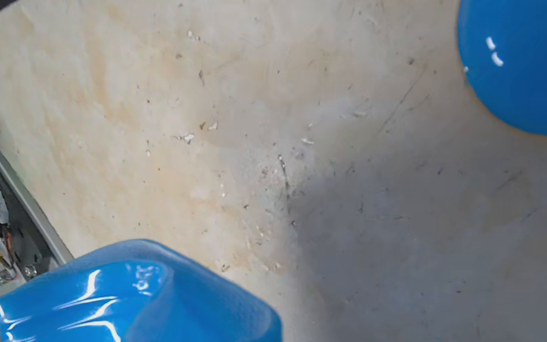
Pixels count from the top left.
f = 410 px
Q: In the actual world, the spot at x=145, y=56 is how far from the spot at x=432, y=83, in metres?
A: 0.178 m
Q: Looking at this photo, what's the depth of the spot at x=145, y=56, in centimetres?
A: 26.7 cm
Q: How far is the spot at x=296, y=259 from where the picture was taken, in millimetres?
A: 219 mm
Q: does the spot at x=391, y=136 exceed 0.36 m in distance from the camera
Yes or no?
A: no
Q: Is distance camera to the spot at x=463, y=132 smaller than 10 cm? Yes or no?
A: no
